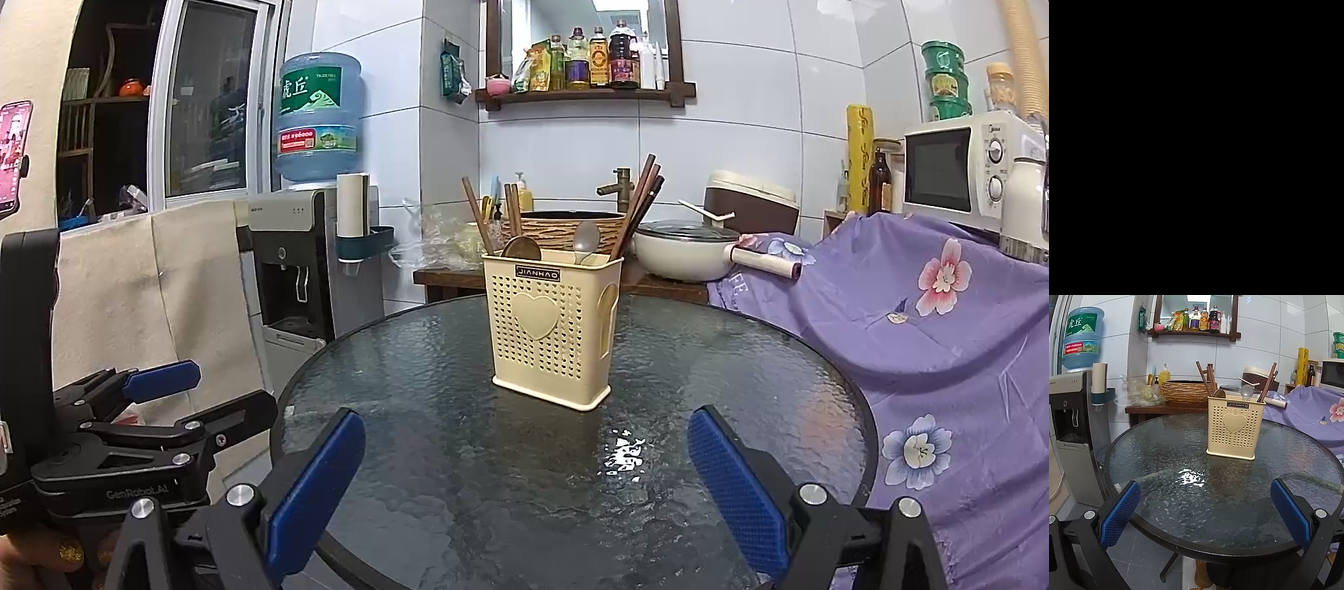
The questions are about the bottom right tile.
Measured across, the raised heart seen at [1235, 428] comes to 6 centimeters.
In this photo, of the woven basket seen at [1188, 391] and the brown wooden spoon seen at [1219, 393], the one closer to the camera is the brown wooden spoon.
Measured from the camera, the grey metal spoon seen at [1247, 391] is 42 centimeters away.
